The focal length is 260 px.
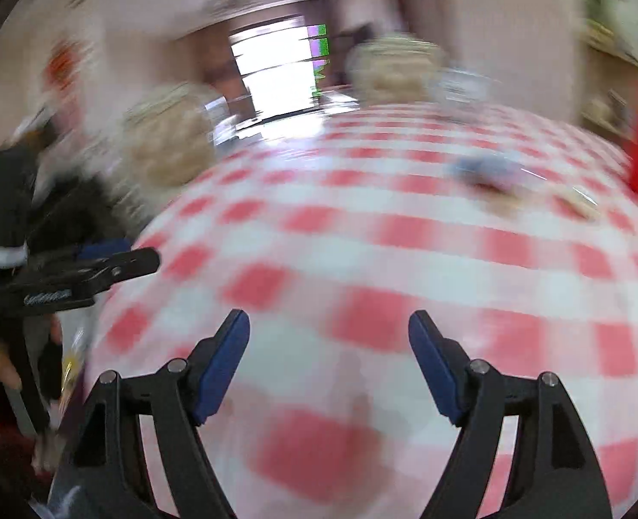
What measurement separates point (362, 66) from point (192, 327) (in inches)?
53.23

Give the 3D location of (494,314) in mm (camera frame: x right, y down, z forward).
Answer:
(128, 42, 160)

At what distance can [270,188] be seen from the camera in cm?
38.0

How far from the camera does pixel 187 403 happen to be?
6.4 centimetres

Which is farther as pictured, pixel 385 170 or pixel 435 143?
pixel 435 143

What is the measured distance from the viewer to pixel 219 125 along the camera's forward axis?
1064 millimetres

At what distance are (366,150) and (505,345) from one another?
393 mm

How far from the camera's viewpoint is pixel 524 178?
0.964 ft

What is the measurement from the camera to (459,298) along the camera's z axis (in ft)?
0.587

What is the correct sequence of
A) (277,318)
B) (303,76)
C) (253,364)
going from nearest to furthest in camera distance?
(253,364), (277,318), (303,76)

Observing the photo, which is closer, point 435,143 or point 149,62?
point 435,143

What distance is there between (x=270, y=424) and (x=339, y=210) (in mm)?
233

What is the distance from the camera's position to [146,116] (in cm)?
86.1

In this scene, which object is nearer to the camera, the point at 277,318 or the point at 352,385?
the point at 352,385

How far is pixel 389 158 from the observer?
1.298ft

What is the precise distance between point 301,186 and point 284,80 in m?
4.981

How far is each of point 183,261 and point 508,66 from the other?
1.664 m

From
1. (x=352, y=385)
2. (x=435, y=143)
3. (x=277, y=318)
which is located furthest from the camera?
(x=435, y=143)

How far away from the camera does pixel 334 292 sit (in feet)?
0.686

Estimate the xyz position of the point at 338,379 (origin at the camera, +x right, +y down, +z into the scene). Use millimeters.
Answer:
(12, 76, 154)

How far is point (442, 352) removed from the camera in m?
0.080

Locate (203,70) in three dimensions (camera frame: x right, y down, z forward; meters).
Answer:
(-2.203, -3.463, 3.624)

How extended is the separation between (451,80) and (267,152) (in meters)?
0.485
